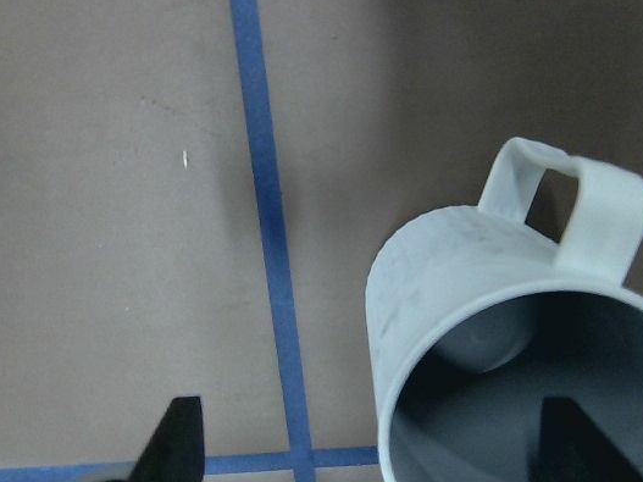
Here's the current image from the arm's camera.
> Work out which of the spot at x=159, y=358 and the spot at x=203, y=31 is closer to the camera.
The spot at x=203, y=31
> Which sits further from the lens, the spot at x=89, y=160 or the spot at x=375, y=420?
The spot at x=375, y=420
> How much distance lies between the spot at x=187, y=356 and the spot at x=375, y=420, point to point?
9.1 cm
